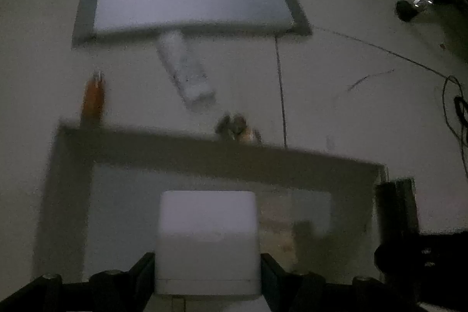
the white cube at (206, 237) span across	4.8 centimeters
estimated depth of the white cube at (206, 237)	13.3 centimeters
